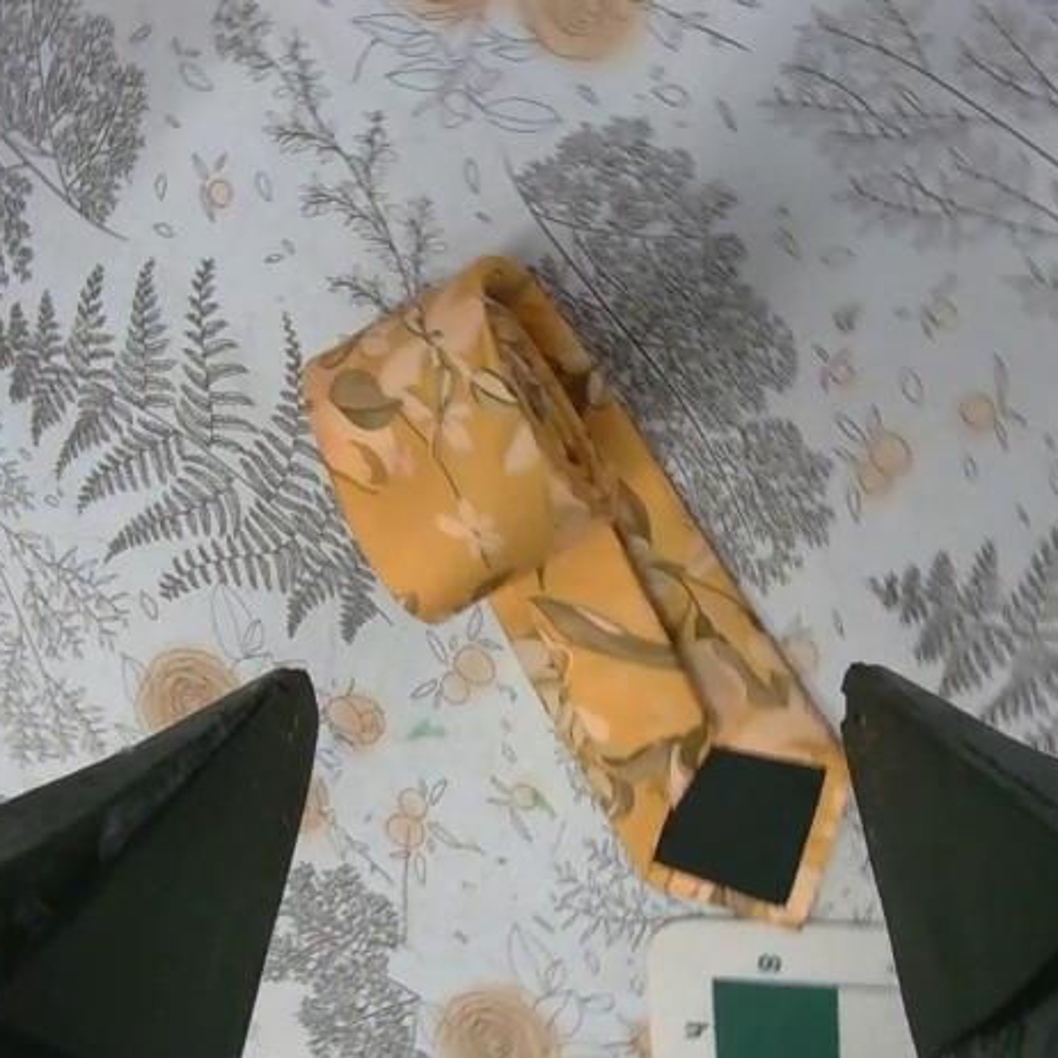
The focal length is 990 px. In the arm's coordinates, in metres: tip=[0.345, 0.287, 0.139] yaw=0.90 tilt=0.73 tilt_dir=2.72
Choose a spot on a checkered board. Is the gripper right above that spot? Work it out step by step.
Checkered board: at (770, 1001)
Spot straight below the gripper: (683, 547)
Gap right in the image ≈ 0.027 m
Gap up in the image ≈ -0.139 m
Image right, in the arm's axes = (cos(yaw), sin(yaw)) = (cos(0.90), sin(0.90)) = (0.622, 0.783)
Image up, in the arm's axes = (-sin(yaw), cos(yaw)) = (-0.783, 0.622)
Move = gap right × image right + gap up × image up = 0.027 × (0.622, 0.783) + (-0.139) × (-0.783, 0.622) = (0.126, -0.065) m
New position = tip + move = (0.345, 0.287) + (0.126, -0.065) = (0.471, 0.222) m
Length of the move = √(0.126² + (-0.065)²) = 0.142 m
Lined up (within 0.02 m)? 0.142 ≥ 0.02, so no
